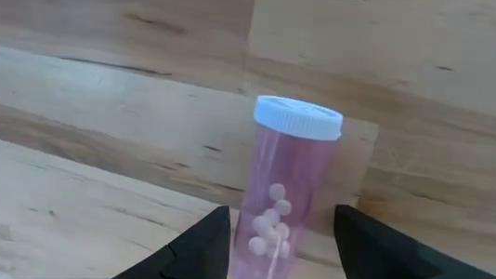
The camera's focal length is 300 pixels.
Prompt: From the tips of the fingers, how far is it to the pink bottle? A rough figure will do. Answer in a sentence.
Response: The gap between the jaw tips and the pink bottle is about 0.04 meters.

